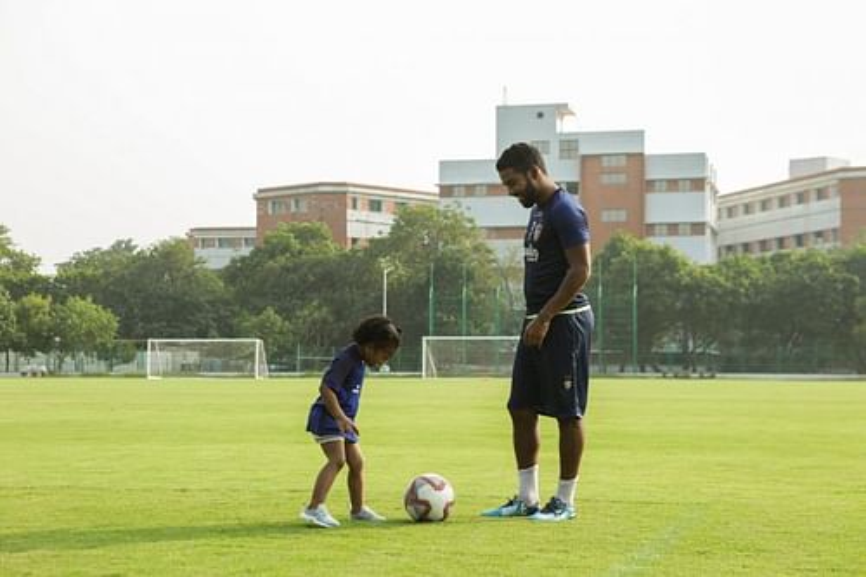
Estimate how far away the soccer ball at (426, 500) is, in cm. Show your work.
Opposite edges: (403, 497), (455, 497)
Real span ≈ 31.1 cm
Apparent span = 455 − 403 = 52 px
Focal length ≈ 1290 px
Depth = focal length × real span / apparent span = 1290 × 31.1 / 52 = 771.5 cm
